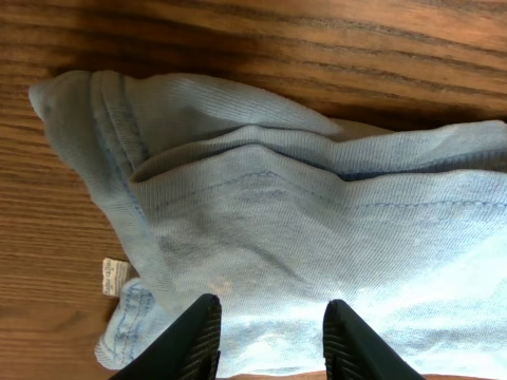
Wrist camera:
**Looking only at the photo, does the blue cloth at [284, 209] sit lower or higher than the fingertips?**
higher

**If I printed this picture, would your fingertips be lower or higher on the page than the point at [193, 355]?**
higher

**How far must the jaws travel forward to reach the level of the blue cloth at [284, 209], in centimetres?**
3.3 centimetres

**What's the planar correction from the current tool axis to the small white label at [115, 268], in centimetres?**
7.1 centimetres to the left, 2.8 centimetres down

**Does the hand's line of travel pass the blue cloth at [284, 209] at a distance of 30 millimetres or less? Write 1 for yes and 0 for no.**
1

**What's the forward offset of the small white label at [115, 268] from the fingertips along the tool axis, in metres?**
0.053 metres

